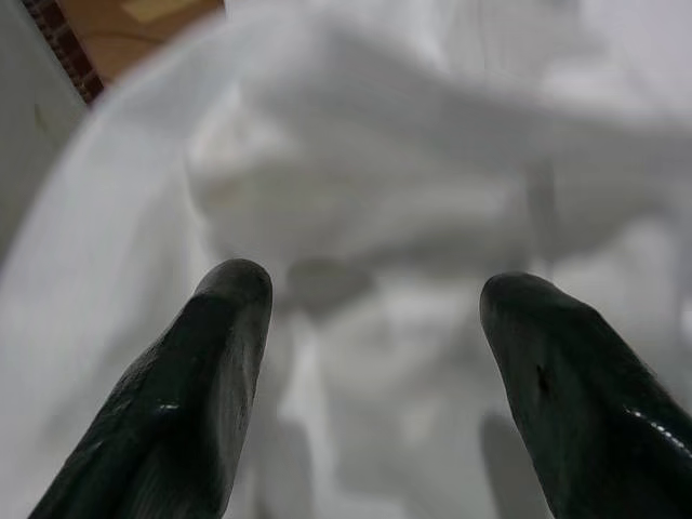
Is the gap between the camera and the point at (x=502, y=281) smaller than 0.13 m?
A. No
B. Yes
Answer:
B
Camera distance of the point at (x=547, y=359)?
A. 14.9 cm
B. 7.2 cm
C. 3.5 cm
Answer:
B
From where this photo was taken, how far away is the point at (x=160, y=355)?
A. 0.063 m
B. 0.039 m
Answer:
A
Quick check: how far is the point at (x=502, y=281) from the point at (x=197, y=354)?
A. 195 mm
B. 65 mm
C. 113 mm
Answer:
B
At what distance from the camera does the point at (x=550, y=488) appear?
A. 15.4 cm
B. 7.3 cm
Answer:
B
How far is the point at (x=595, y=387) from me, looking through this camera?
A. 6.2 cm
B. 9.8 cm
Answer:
A
